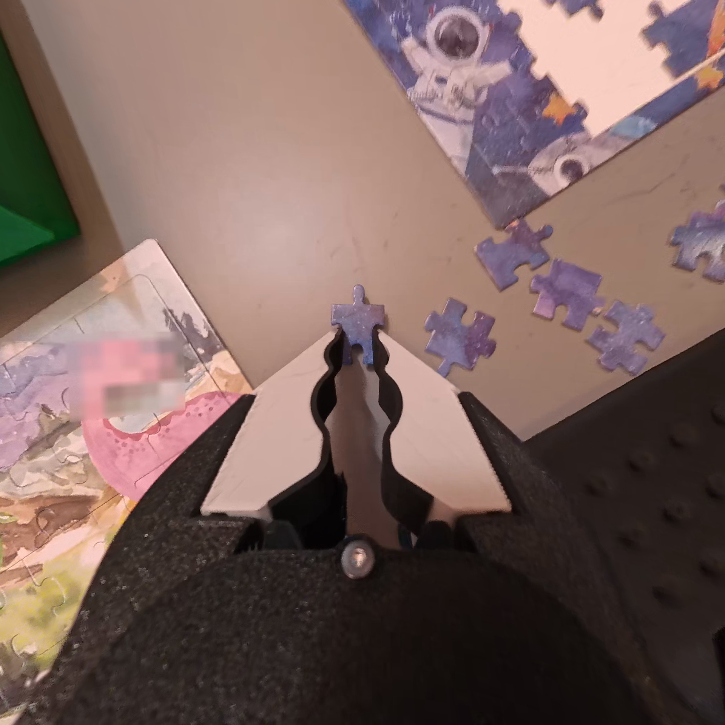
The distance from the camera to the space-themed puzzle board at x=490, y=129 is 6.5 inches.
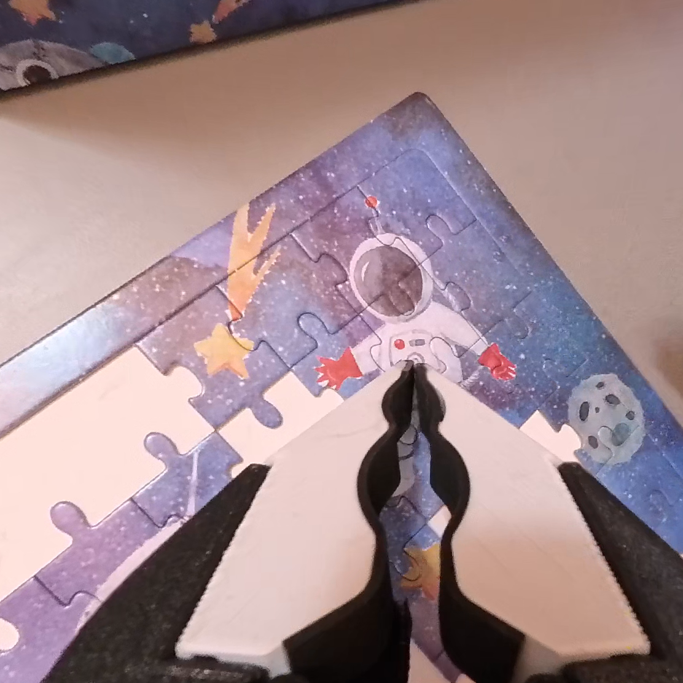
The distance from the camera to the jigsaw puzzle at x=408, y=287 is 6.4 inches.
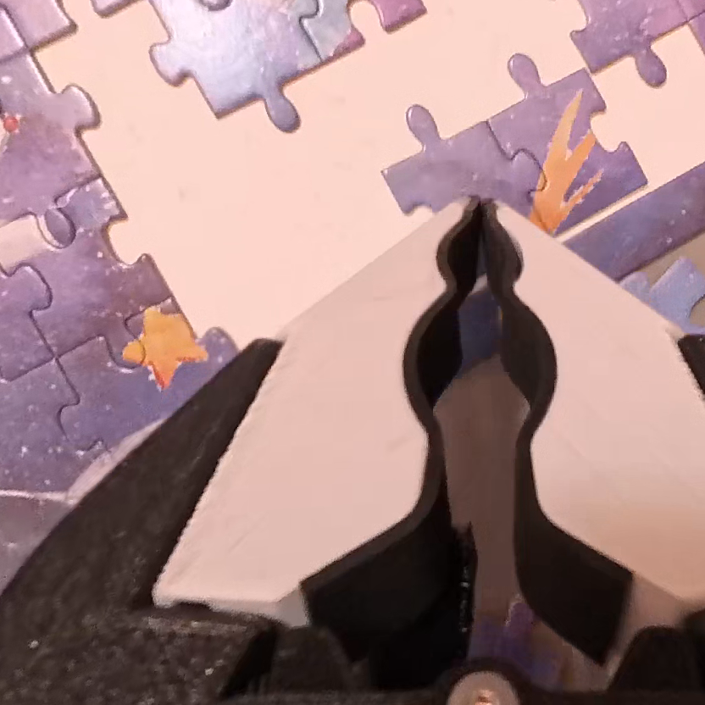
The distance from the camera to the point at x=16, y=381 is 6.6 inches.
